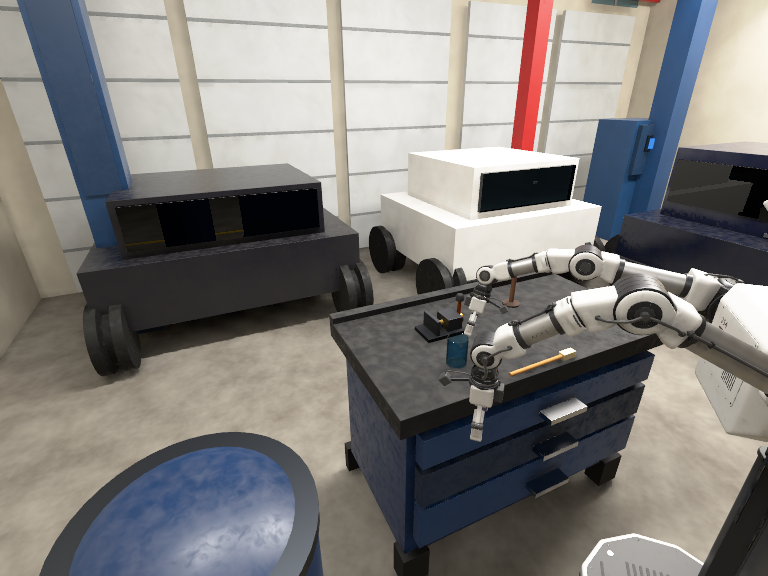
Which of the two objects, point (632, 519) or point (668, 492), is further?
point (668, 492)

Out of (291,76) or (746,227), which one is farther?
(291,76)

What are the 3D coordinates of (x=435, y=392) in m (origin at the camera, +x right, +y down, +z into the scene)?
(0.173, 0.351, 1.369)

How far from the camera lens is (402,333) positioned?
67.50 inches

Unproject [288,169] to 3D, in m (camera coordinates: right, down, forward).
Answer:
(-0.913, -1.133, 3.902)

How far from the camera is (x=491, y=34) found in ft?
16.413

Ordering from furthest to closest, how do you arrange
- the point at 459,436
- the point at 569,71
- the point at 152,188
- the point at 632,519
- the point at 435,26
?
the point at 569,71 → the point at 435,26 → the point at 152,188 → the point at 632,519 → the point at 459,436

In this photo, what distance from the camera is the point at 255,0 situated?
3.881 metres

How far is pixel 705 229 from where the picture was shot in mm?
3505

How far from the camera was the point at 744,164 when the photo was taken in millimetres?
3297

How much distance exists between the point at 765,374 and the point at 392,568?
5.263ft

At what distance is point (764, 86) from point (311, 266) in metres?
6.002

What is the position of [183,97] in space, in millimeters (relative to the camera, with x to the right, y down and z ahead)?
(-1987, -1888, 4044)

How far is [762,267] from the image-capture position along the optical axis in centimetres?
304.6

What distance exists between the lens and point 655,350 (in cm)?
322.5

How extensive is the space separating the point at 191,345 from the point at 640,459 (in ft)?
10.604

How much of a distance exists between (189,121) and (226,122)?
0.367 metres

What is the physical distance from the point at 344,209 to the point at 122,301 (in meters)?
2.905

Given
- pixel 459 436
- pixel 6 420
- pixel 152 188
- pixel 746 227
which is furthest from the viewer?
pixel 746 227

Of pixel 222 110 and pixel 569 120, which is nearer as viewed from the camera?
pixel 222 110

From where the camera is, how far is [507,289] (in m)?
2.097

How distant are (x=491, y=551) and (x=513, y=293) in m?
1.155

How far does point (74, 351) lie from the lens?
329.1 cm
